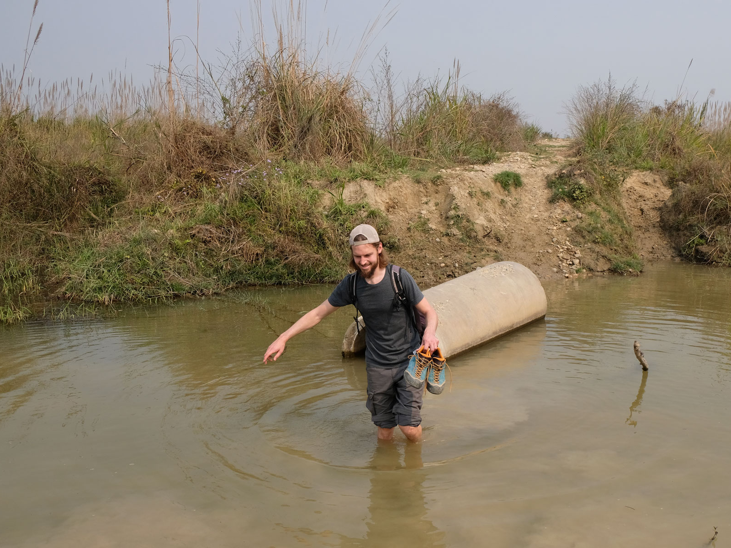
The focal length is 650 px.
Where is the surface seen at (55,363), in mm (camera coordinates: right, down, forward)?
(-3002, 864, 6368)

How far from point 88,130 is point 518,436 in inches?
468

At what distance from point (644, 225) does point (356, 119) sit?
19.9 feet

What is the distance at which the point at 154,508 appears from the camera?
373cm

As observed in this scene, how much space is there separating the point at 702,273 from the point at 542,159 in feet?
13.3

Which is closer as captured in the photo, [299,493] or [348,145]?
[299,493]

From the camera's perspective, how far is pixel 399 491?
3917 mm

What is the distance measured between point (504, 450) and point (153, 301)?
20.1 feet

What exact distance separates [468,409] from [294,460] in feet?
5.11

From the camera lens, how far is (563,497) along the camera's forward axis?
3.72m

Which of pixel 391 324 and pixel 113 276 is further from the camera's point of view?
pixel 113 276

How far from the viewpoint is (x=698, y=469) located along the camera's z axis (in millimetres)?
4009

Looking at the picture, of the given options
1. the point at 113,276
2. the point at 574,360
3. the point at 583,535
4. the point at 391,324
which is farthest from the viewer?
the point at 113,276

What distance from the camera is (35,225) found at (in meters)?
10.2

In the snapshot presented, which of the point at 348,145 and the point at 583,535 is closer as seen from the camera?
the point at 583,535

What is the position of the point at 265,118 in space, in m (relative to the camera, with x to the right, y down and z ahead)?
(-1.82, -2.83, 11.93)

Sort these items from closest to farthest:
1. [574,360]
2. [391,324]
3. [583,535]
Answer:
[583,535] < [391,324] < [574,360]

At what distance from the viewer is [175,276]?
9399 millimetres

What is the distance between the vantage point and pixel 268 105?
39.1ft

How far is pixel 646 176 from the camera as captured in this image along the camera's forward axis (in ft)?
44.2

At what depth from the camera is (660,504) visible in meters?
3.62

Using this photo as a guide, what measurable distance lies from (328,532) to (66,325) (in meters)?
5.51

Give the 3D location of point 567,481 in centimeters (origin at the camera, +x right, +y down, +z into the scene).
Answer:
(122, 125, 391)
